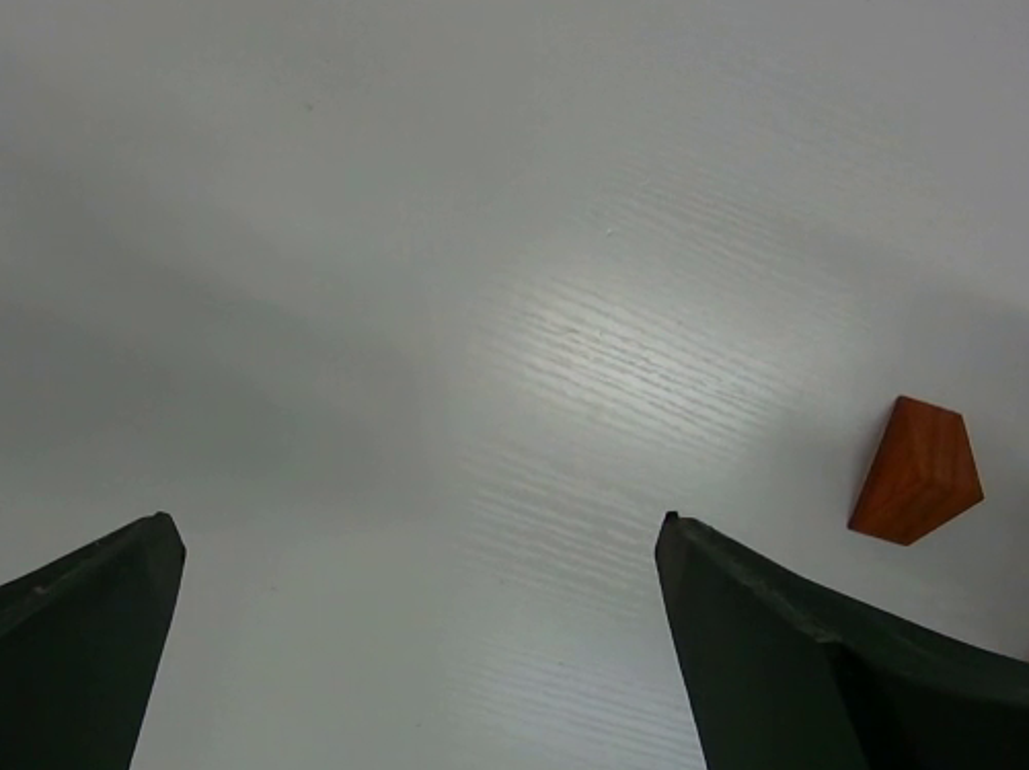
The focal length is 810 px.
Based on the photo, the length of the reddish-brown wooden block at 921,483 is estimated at 5.5 centimeters.
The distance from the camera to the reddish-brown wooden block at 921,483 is 30.4 centimeters.
